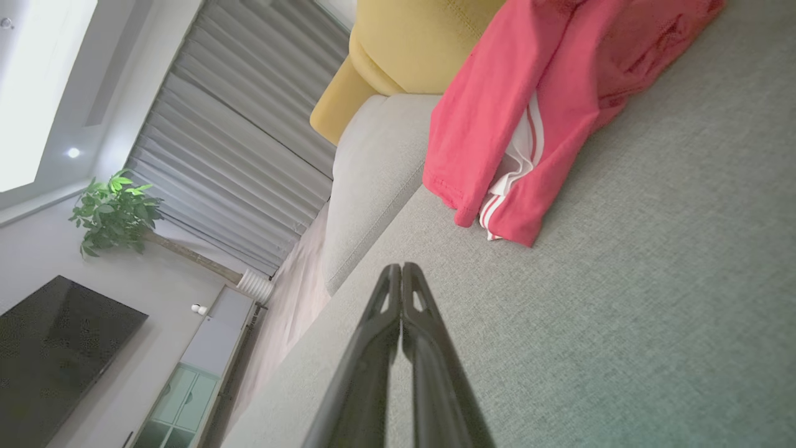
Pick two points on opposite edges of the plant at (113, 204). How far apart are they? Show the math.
Physical size: about 69.9 cm
Edges: (111, 176), (118, 248)
Size in pixels = sqrt((118 - 111)^2 + (248 - 176)^2) = 72 px
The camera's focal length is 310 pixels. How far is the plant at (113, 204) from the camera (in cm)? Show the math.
Depth = focal length * physical size / size in pixels = 310 * 69.9 / 72 = 301.0 cm
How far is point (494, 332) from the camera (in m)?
0.194
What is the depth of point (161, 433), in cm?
183.6
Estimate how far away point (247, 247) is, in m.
4.091
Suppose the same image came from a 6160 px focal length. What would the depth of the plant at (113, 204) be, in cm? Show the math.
Depth = focal length * physical size / size in pixels = 6160 * 69.9 / 72 = 5980.3 cm
